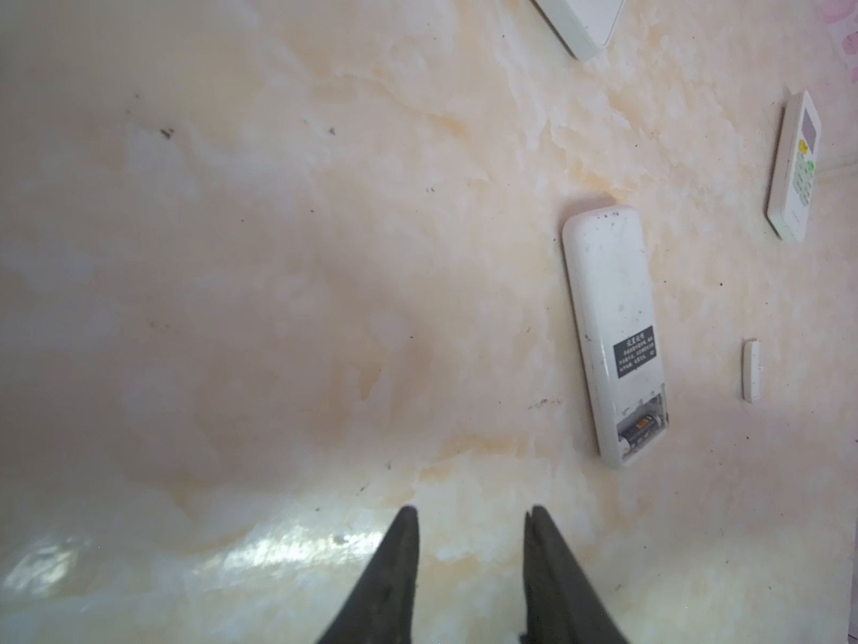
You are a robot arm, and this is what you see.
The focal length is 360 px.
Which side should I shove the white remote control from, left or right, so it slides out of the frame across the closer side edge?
left
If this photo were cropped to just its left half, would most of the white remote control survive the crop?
no
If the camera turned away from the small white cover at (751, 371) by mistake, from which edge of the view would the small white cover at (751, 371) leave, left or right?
right
